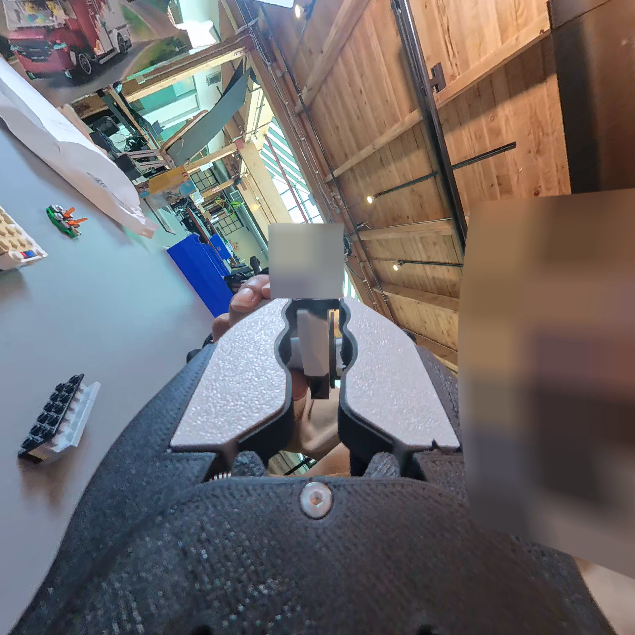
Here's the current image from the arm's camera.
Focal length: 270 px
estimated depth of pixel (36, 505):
0.12 m.
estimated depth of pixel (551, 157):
2.13 m.
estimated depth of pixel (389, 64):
3.00 m.
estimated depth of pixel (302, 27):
3.79 m.
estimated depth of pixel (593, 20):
1.05 m.
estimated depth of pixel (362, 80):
3.45 m.
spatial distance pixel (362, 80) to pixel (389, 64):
0.55 m.
